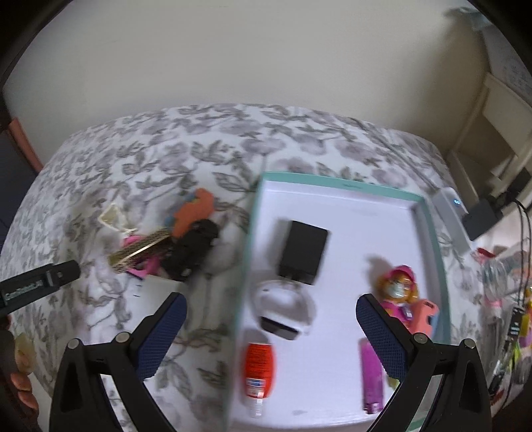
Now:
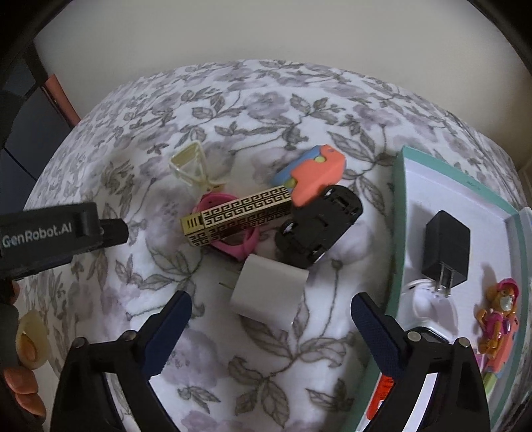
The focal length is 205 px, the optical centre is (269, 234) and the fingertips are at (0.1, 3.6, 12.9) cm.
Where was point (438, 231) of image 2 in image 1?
[284, 239]
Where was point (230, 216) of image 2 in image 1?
[134, 251]
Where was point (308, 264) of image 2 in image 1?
[183, 278]
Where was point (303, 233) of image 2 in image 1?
[176, 257]
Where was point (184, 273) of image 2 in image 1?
[118, 293]
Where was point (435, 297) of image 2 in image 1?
[295, 294]
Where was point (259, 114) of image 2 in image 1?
[166, 166]
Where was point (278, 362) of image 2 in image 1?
[177, 348]
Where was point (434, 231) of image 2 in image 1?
[284, 240]
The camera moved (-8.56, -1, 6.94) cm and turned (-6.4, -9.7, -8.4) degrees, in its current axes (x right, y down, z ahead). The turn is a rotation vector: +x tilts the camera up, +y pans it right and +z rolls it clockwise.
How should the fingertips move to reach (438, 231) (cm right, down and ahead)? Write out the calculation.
Same point in image 1: (284, 239)
Lens distortion: too large to triangulate
Estimated depth ≈ 12.1 cm
Right of the camera ≈ 13.3 cm
Down from the camera ≈ -0.2 cm
Offset = (right, down, depth) - fingertips = (13.3, -0.2, 12.1) - (0.1, 3.6, 12.9) = (13.2, -3.8, -0.8) cm
Between the fingers? no
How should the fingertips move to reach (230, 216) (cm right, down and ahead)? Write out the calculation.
Same point in image 1: (134, 251)
Lens distortion: too large to triangulate
Estimated depth ≈ 13.7 cm
Right of the camera = (x - centre x) × depth / focal length = (230 - 269) × 13.7 / 205 = -2.6 cm
Down from the camera = (y - centre y) × depth / focal length = (216 - 234) × 13.7 / 205 = -1.2 cm
Offset = (right, down, depth) - fingertips = (-2.6, -1.2, 13.7) - (0.1, 3.6, 12.9) = (-2.7, -4.8, 0.8) cm
Between the fingers? no
